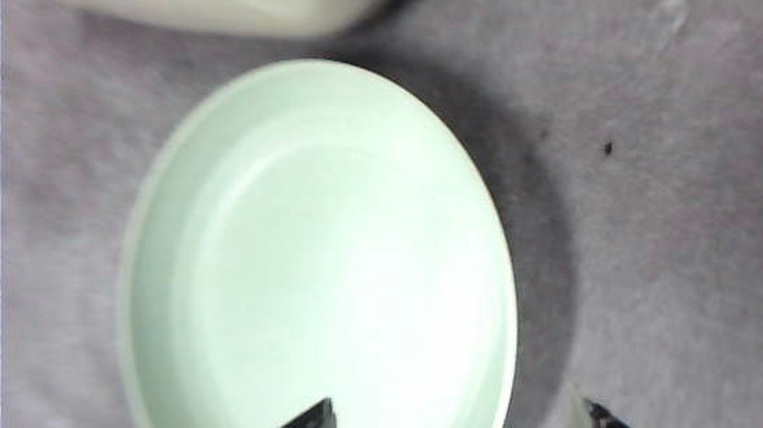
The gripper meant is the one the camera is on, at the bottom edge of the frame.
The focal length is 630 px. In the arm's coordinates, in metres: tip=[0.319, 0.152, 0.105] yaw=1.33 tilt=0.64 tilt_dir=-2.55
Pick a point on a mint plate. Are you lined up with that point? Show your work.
Mint plate: at (183, 211)
Going straight down, the gripper lands at: (586, 381)
Error right in the picture ~ -0.177 m
Error up in the picture ~ 0.067 m
Picture right, in the arm's axes = (cos(yaw), sin(yaw)) = (cos(1.33), sin(1.33)) = (0.238, 0.971)
Picture up, in the arm's axes = (-sin(yaw), cos(yaw)) = (-0.971, 0.238)
Move = error right * picture right + error up * picture up = -0.177 * (0.238, 0.971) + 0.067 * (-0.971, 0.238) = (-0.107, -0.156) m
Target = tip + move = (0.319, 0.152) + (-0.107, -0.156) = (0.212, -0.004) m
Length of the move = sqrt((-0.107)**2 + (-0.156)**2) = 0.189 m
Lined up (within 0.02 m)? 0.189 >= 0.02, so no
